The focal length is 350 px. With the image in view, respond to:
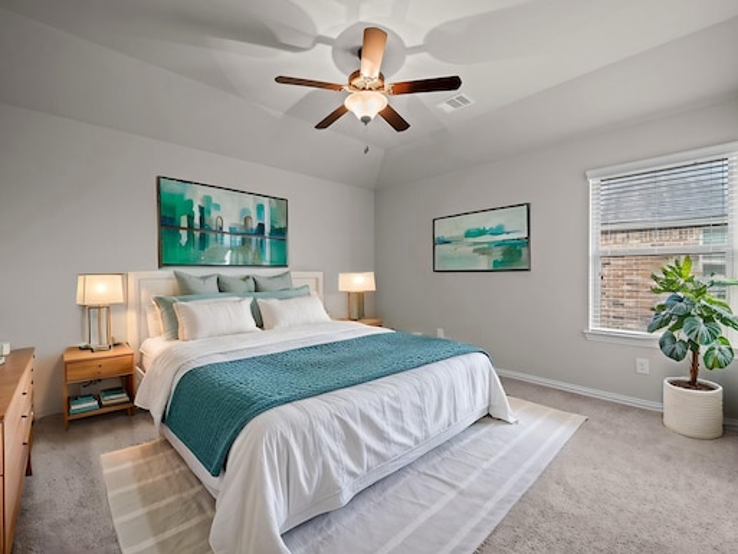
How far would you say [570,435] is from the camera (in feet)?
9.05

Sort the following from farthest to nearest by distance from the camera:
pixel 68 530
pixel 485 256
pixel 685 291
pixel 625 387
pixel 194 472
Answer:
pixel 485 256 → pixel 625 387 → pixel 685 291 → pixel 194 472 → pixel 68 530

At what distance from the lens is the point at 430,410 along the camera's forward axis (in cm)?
228

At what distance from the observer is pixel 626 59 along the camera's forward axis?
9.39ft

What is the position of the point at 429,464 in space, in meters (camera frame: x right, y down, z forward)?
(0.37, 1.21, 2.29)

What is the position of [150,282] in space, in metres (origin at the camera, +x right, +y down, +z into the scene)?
(-2.19, 0.06, 3.33)

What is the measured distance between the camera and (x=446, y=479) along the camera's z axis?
2130mm

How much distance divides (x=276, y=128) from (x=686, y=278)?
3897 millimetres

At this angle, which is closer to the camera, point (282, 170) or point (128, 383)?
point (128, 383)

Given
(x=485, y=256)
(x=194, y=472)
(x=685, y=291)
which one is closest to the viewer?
(x=194, y=472)

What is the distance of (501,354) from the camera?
4.26 meters

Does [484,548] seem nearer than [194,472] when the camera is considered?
Yes

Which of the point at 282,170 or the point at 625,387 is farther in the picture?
the point at 282,170

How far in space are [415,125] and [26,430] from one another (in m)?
4.13

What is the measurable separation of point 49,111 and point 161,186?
39.1 inches

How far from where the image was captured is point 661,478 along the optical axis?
7.36ft

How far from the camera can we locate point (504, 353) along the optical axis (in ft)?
13.9

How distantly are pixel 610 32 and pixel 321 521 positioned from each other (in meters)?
3.56

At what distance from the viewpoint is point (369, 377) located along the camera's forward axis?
207 cm

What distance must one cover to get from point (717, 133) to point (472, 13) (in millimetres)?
2284

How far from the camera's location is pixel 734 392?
294 cm

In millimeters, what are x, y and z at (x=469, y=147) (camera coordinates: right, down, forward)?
(1144, -1505, 4208)

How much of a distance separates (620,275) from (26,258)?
5290mm
